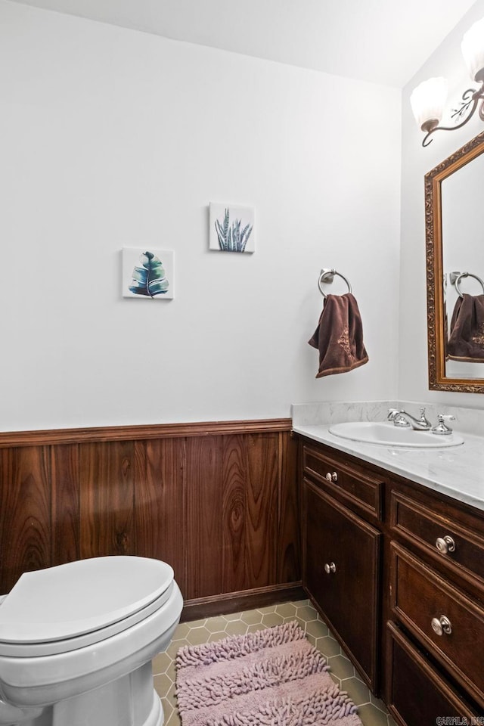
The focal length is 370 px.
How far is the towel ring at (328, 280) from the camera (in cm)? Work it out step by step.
Edges: (317, 283), (350, 284)
True size: about 15.5 cm
Size in the image = sqrt((350 - 317)^2 + (284 - 283)^2) = 33 px
Distance = focal length * true size / size in the image = 370 * 15.5 / 33 = 173.8 cm
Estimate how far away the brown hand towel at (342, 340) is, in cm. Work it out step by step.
Edges: (328, 294), (344, 373)
True size: about 35.0 cm
Size in the image = sqrt((344 - 328)^2 + (373 - 294)^2) = 81 px
Distance = focal length * true size / size in the image = 370 * 35.0 / 81 = 159.9 cm
